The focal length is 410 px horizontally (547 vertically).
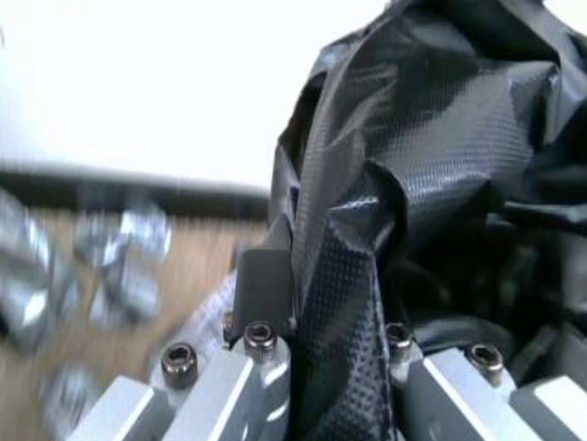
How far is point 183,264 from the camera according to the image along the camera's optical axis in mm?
494

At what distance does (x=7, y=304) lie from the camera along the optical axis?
312 millimetres

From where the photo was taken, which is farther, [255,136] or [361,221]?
[255,136]

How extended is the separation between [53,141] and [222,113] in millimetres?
178

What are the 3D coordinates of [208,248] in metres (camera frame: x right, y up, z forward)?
(-0.111, -0.027, 0.521)

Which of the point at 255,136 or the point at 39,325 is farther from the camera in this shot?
the point at 255,136

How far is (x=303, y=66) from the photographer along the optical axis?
44.3cm

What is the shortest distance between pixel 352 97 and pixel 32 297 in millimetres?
326

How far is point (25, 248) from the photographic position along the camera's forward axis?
0.320 metres

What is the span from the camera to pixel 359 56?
12.5 cm

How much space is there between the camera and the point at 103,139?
422 millimetres

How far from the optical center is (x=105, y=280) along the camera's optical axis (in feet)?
1.435

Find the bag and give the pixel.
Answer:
[449, 124]

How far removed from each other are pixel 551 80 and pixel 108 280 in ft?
1.412

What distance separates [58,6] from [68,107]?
8.0 cm

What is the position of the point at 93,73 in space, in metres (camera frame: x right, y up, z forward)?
(-0.192, 0.106, 0.377)

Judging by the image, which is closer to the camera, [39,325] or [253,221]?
[39,325]

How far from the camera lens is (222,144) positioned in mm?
473
